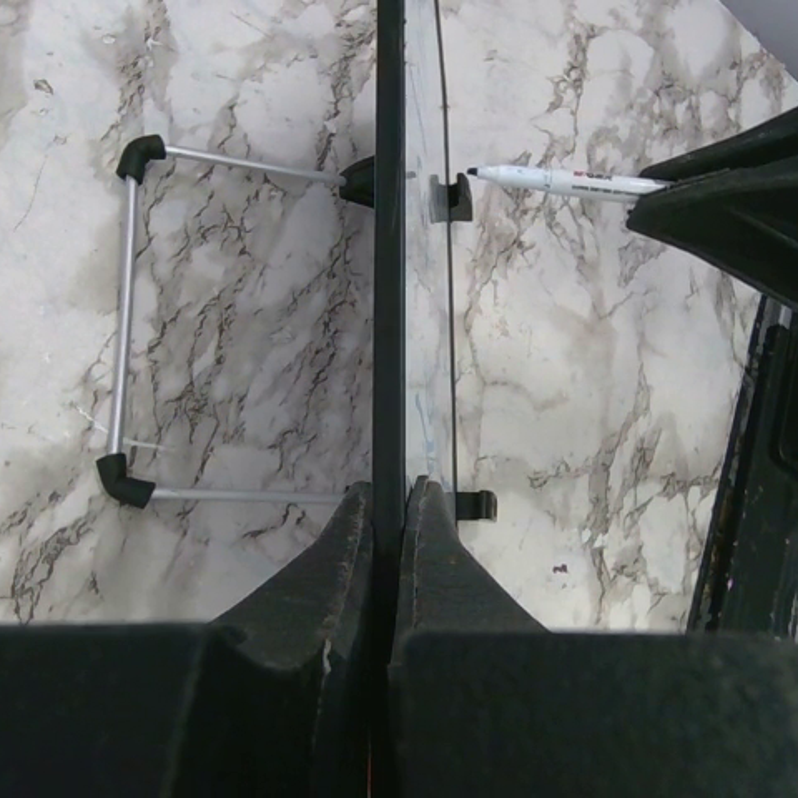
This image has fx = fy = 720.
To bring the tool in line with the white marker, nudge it right.
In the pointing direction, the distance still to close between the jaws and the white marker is 0.168 m.
